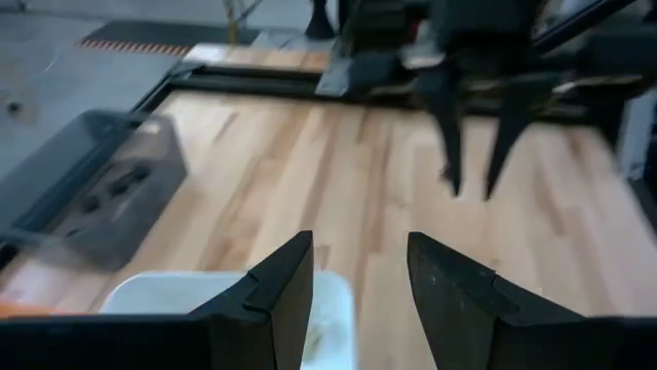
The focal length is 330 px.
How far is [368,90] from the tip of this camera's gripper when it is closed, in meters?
0.169

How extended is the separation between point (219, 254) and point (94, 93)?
2.469m

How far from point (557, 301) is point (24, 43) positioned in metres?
3.942

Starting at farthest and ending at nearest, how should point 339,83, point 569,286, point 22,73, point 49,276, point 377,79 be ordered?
point 22,73, point 339,83, point 49,276, point 569,286, point 377,79

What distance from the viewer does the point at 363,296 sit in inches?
13.36

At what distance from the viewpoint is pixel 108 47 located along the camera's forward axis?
2.668 metres

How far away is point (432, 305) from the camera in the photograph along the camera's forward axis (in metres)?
0.085

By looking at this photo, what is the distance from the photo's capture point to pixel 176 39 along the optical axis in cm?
272.8

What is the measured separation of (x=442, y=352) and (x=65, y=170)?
1.702 feet

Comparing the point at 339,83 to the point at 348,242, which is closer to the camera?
the point at 348,242

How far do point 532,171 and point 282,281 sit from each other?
475 millimetres

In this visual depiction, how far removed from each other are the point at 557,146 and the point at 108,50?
10.496 feet

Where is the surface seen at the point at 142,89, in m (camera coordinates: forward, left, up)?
(2.225, 1.276, 0.661)

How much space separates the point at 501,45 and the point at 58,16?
427.3cm

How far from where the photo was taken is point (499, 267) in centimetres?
35.5

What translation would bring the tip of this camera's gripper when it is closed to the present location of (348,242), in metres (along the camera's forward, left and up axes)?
(0.274, -0.010, -0.043)

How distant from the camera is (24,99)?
2.206m

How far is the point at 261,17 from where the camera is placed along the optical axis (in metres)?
2.937

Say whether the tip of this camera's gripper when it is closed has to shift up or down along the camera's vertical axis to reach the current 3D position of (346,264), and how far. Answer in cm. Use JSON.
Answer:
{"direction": "down", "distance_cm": 6.5}

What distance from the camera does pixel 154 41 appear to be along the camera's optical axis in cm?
271.1

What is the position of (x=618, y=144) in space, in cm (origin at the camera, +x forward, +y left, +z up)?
(45.8, -40.0, 6.1)

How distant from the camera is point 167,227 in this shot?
0.406m

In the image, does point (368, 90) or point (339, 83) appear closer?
point (368, 90)

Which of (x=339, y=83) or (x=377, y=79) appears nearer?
(x=377, y=79)

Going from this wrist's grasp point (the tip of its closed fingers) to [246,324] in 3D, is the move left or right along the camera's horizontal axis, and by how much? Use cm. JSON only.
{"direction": "left", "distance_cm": 2.2}

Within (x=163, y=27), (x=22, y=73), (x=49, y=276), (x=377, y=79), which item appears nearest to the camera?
(x=377, y=79)

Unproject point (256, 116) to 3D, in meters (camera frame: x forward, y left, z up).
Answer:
(0.552, 0.125, 0.119)
